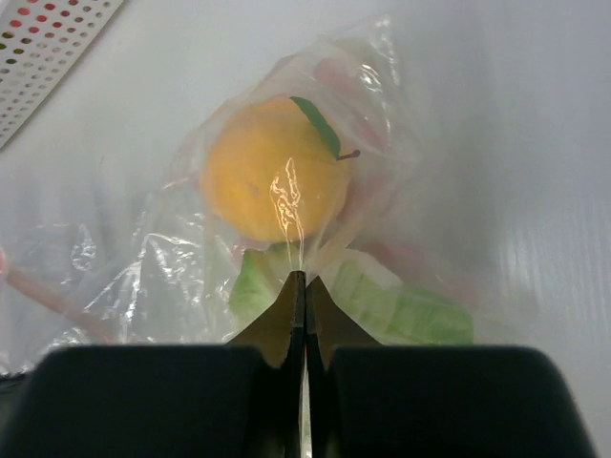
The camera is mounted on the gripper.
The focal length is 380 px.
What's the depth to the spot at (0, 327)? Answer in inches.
15.9 in
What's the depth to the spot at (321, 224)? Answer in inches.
7.3 in
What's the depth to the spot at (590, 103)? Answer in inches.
7.1 in
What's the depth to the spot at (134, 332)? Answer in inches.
12.6 in
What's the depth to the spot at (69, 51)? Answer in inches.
12.0 in
